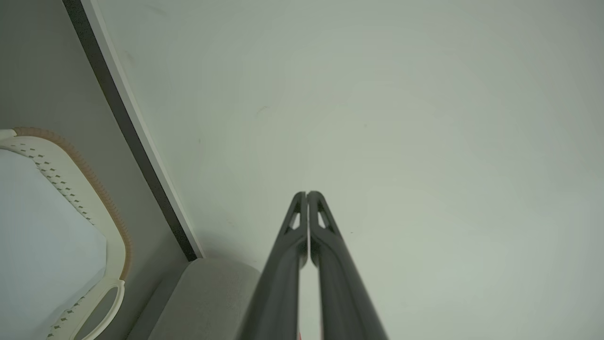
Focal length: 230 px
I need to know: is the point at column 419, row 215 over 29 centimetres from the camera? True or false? true
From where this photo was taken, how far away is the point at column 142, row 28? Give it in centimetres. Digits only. 45.3
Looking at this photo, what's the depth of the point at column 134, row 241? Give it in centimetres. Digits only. 61.1
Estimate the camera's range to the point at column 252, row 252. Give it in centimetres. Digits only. 81.1
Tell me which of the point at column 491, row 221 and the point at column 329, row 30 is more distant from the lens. point at column 491, row 221
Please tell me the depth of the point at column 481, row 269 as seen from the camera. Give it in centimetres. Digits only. 78.5
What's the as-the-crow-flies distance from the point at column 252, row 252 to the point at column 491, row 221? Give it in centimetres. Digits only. 76.8
